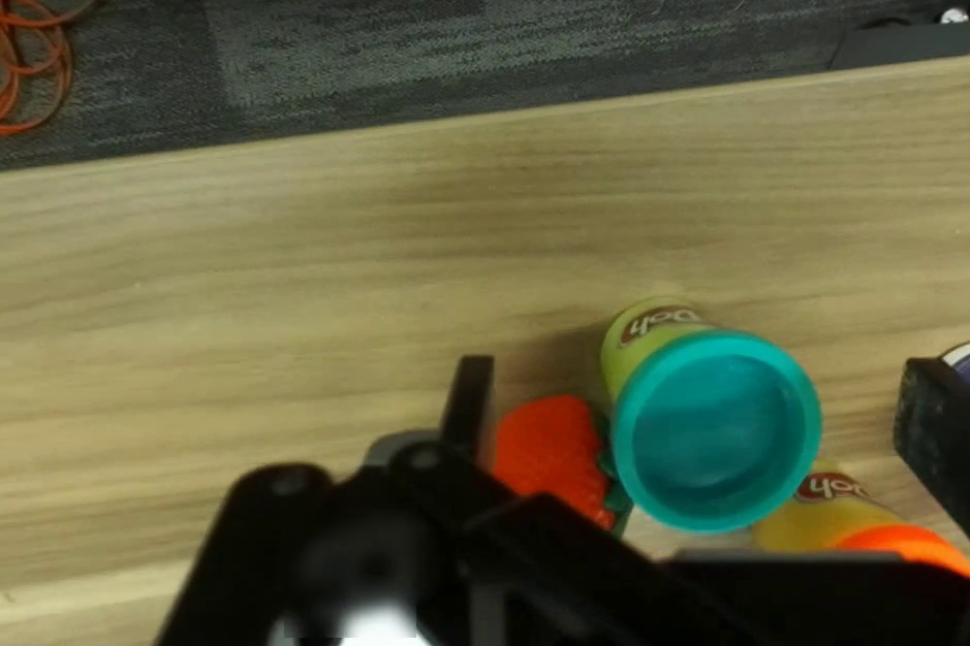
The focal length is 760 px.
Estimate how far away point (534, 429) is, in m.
0.203
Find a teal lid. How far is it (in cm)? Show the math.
Pixel: (716, 412)
Opposite edges: (631, 496), (797, 364)
Apparent span = √((797 - 631)² + (496 - 364)²) = 212 px
Actual span ≈ 5.0 cm
Distance from the camera = focal length · actual span / apparent span = 760 · 5.0 / 212 = 17.9 cm
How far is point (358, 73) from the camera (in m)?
1.222
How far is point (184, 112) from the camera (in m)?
1.205
